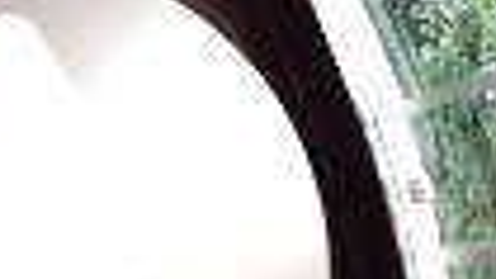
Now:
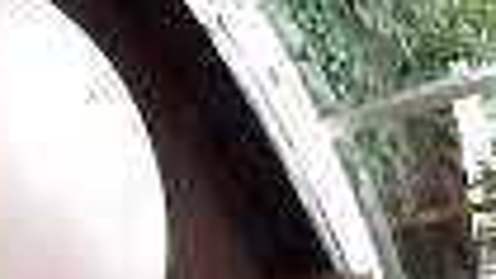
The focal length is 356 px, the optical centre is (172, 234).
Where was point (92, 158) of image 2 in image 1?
[277, 267]
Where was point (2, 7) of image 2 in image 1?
[222, 83]
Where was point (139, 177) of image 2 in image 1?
out of view
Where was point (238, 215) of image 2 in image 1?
out of view
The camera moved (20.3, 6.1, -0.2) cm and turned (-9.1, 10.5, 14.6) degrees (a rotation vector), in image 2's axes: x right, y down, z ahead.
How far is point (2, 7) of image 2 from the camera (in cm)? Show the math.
Same point in image 1: (222, 83)
Lens distortion: too large to triangulate
Depth ≈ 51.6 cm
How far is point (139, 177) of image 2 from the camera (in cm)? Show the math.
Same point in image 1: out of view, so can't triangulate
Depth ≈ 66.1 cm
